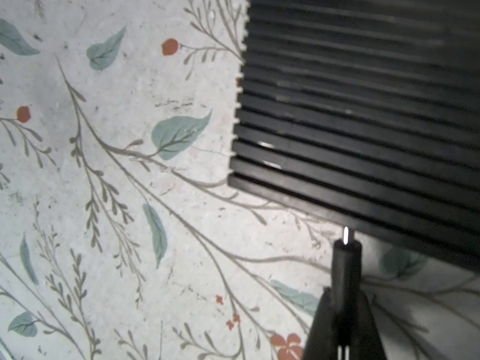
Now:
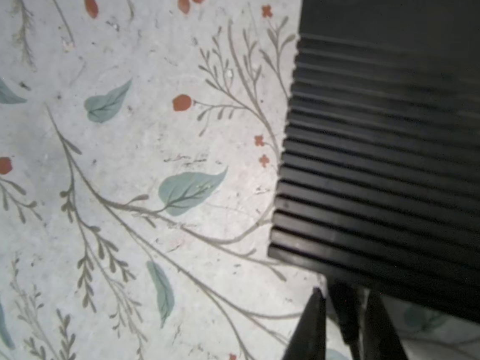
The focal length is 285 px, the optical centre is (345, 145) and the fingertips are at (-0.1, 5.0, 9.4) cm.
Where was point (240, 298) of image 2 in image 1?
[225, 241]
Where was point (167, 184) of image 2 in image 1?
[158, 129]
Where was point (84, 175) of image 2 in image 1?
[88, 122]
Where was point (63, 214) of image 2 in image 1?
[73, 159]
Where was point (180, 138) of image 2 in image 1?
[169, 82]
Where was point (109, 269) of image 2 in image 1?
[112, 211]
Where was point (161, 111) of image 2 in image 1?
[152, 57]
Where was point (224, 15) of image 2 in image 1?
out of view
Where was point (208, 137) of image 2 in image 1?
[193, 80]
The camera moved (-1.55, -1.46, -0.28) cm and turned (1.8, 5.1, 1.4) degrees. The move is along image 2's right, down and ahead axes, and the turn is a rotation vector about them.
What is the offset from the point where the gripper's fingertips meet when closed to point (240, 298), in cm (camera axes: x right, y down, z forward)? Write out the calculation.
Same point in image 1: (225, 241)
Lens distortion: small
Without the rotation = (225, 241) rotated by (-1.8, -5.1, -1.4) degrees = (195, 259)
Disparity in x = 195 - 240 = -45 px
Pixels from centre = 195 - 345 = -150 px
Depth = (focal length * move right - pixels from centre * move ahead) / disparity = (285 * (-1.55) - (-150) * (-0.28)) / (-45) = (-441.75 - 42) / (-45) = -483.75 / (-45) = 10.8 cm
Right of the camera ~ -4.0 cm
Down from the camera ~ 5.4 cm
Offset = (right, down, depth) - fingertips = (-4.0, 5.4, 10.8) - (-0.1, 5.0, 9.4) = (-3.9, 0.4, 1.4) cm
If I closed now, would that point be between the fingertips? maybe
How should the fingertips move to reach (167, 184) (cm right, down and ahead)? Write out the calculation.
Same point in image 1: (158, 129)
Lens distortion: small
Without the rotation = (158, 129) rotated by (-1.8, -5.1, -1.4) degrees = (119, 142)
Disparity in x = 119 - 167 = -48 px
Pixels from centre = 119 - 345 = -226 px
Depth = (focal length * move right - pixels from centre * move ahead) / disparity = (285 * (-1.55) - (-226) * (-0.28)) / (-48) = (-441.75 - 63.28) / (-48) = -505.03 / (-48) = 10.5 cm
Right of the camera = (x - centre x) * depth / focal length = (167 - 345) * 10.5 / 285 = -6.6 cm
Down from the camera = (y - centre y) * depth / focal length = (184 - 145) * 10.5 / 285 = 1.4 cm
Offset = (right, down, depth) - fingertips = (-6.6, 1.4, 10.5) - (-0.1, 5.0, 9.4) = (-6.5, -3.6, 1.1) cm
If I closed now, would that point be between the fingertips? no
